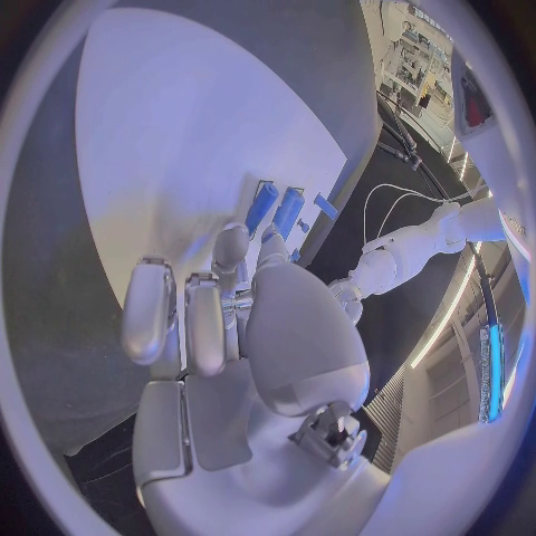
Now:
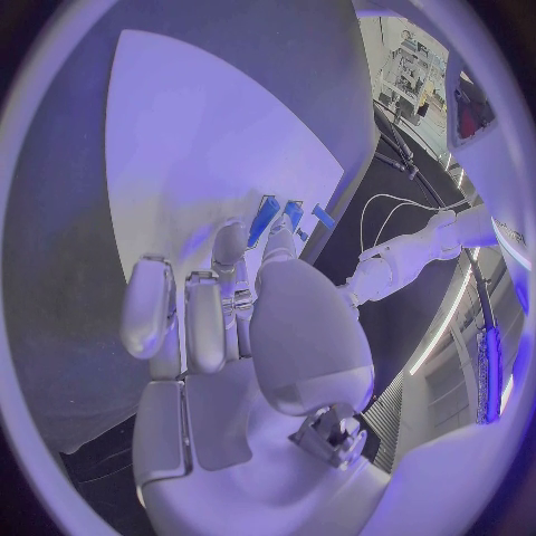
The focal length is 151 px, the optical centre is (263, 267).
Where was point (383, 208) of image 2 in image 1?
[386, 198]
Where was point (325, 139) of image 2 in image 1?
[327, 122]
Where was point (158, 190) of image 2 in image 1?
[137, 178]
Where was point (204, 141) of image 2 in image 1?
[190, 119]
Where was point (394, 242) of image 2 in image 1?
[399, 234]
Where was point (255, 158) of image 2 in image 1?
[249, 139]
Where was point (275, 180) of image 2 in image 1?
[273, 165]
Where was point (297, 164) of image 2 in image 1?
[298, 148]
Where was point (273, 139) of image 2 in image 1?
[269, 118]
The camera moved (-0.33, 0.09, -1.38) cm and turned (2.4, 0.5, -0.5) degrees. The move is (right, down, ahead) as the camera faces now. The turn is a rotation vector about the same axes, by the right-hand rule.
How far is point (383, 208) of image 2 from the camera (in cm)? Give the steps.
Same point in image 1: (386, 198)
Lens distortion: too large to triangulate
Depth by eye ≈ 54.9 cm
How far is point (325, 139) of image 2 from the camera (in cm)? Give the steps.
Same point in image 1: (327, 122)
Lens distortion: too large to triangulate
Depth by eye ≈ 17.1 cm
